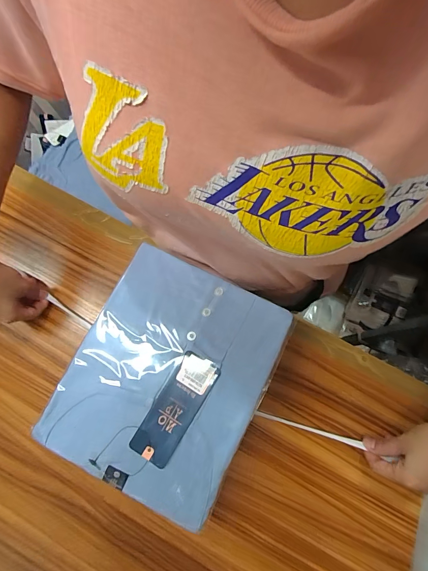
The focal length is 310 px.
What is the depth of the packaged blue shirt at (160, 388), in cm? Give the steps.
Endpoints: (217, 276), (113, 486)
True span ≈ 26.5 cm
Apparent span = √((217 - 113)² + (486 - 276)²) = 234 px
Distance from the camera = focal length · true span / apparent span = 310 · 26.5 / 234 = 35.1 cm
